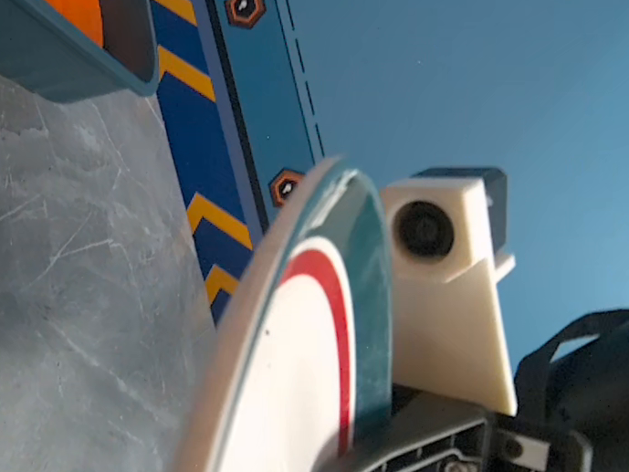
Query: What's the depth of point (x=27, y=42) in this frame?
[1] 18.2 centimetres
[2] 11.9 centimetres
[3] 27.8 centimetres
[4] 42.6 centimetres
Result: [3]
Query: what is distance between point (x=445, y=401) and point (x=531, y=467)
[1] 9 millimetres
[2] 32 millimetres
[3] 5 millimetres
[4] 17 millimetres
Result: [2]
